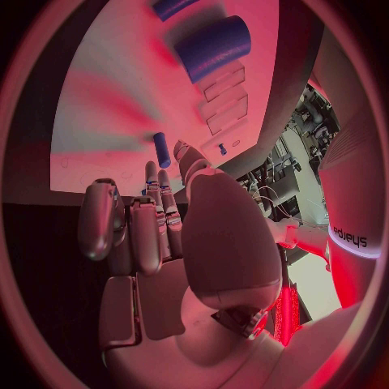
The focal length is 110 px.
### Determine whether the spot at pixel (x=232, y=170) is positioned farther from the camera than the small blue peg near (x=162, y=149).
Yep.

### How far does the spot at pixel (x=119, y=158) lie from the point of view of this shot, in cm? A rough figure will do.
About 15cm.

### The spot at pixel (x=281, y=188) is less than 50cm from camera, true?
Nope.

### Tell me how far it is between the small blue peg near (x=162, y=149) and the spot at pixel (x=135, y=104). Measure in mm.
I get 55mm.

